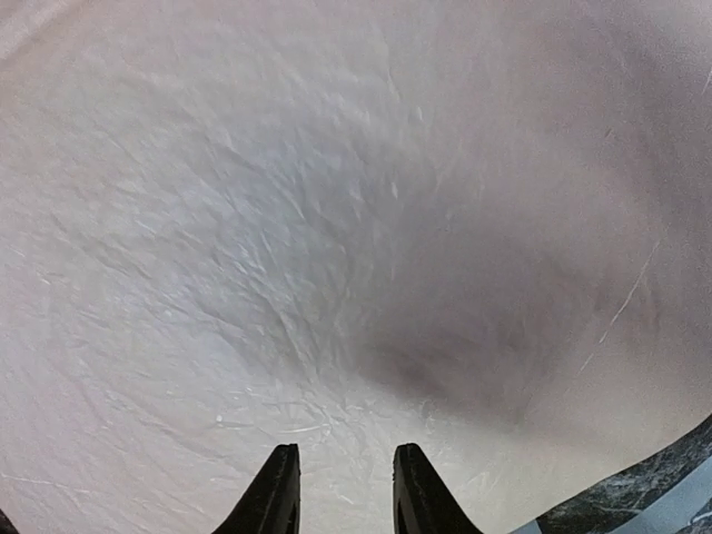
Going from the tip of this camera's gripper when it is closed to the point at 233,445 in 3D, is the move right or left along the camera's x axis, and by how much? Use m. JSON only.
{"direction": "left", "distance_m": 0.045}

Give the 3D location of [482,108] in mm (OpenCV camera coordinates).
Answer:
(46, -53, 115)

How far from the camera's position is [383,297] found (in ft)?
0.414

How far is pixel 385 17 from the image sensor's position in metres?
0.111

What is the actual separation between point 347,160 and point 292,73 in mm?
36

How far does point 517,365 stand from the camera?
130mm

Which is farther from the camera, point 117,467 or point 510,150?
point 117,467

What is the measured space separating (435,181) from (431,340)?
0.054 m

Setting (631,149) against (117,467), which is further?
(117,467)

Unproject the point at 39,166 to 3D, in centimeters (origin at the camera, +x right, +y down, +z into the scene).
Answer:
(-12.9, -4.3, 12.1)

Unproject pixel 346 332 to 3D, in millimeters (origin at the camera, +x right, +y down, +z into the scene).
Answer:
(0, 22, 128)

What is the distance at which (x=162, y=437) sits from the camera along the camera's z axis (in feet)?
0.447

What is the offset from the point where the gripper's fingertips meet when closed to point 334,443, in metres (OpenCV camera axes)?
(-0.005, 0.015, 0.041)

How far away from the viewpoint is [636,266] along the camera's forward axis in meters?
0.122

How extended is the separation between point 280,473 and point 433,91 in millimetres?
120

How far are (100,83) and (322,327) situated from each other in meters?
0.128

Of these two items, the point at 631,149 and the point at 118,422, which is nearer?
the point at 631,149

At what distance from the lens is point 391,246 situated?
0.405 ft

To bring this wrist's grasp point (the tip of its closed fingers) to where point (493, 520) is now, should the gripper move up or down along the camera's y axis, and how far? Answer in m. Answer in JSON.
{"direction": "down", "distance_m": 0.065}

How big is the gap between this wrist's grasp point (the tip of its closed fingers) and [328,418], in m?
0.040

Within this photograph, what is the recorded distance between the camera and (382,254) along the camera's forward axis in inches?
4.88

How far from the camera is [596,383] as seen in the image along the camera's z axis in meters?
0.131

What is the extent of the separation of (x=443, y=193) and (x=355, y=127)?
1.41 inches

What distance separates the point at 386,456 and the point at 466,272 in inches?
3.02

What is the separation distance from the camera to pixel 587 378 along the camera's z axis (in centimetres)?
13.1
